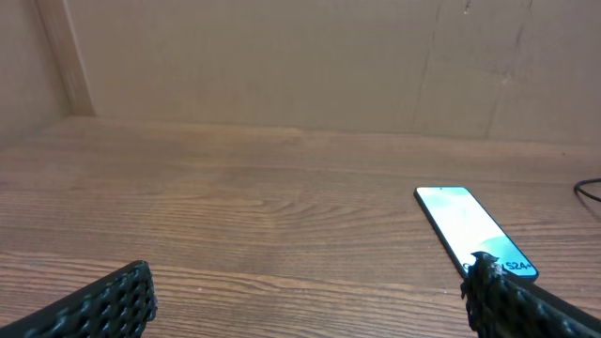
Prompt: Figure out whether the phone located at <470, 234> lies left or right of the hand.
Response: From what I can see, right.

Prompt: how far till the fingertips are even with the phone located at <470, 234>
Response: 20.5 cm in the pointing direction.

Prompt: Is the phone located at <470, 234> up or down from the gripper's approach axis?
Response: It's down in the gripper's frame.

